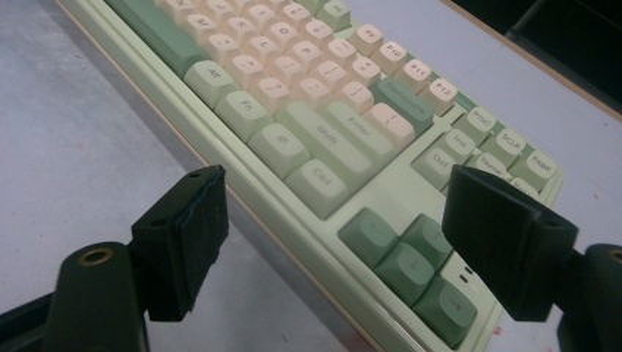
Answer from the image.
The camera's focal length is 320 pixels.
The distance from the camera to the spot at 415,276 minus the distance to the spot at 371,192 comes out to -2.5 cm.
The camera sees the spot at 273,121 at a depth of 14.7 cm.
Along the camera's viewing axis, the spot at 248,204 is 13.5 cm out.
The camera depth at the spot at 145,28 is 15.5 cm.
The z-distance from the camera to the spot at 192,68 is 14.5 cm.
